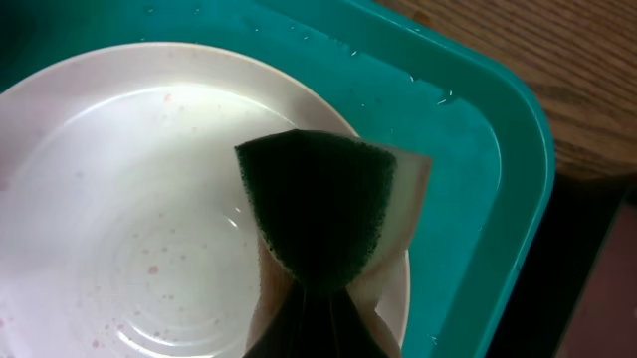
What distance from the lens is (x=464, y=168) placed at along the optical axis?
0.494 ft

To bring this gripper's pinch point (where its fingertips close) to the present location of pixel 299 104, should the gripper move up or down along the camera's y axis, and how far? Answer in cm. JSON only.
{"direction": "up", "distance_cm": 6.6}

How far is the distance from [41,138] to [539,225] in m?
0.216

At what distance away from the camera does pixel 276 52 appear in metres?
0.146

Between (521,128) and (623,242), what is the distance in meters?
0.079

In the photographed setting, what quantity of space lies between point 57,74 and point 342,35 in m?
0.117

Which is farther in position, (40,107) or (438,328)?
(438,328)

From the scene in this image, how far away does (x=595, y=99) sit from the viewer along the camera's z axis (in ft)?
0.518

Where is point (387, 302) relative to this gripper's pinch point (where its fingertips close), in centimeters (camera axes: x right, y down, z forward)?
(3.2, 2.1, 4.9)

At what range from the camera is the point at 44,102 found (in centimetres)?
12.8

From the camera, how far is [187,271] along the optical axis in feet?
0.463

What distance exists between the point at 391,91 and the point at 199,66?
3.34 inches

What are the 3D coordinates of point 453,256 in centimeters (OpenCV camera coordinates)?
(6.4, 3.7, 15.0)

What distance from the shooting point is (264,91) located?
138mm

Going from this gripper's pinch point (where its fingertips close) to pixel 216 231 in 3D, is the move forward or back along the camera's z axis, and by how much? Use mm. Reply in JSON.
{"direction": "forward", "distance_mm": 47}

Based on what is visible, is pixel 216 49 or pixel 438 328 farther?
pixel 438 328

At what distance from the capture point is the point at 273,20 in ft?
0.478

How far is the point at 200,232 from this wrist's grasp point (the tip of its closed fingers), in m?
0.069

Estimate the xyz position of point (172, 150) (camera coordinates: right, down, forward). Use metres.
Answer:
(-0.062, -0.012, 0.139)

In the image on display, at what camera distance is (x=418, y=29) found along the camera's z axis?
5.42 inches

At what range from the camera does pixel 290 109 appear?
140 mm

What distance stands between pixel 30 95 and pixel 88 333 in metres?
0.101

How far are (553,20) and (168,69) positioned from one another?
0.183m

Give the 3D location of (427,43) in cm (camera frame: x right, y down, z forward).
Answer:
(4.8, -5.8, 13.8)
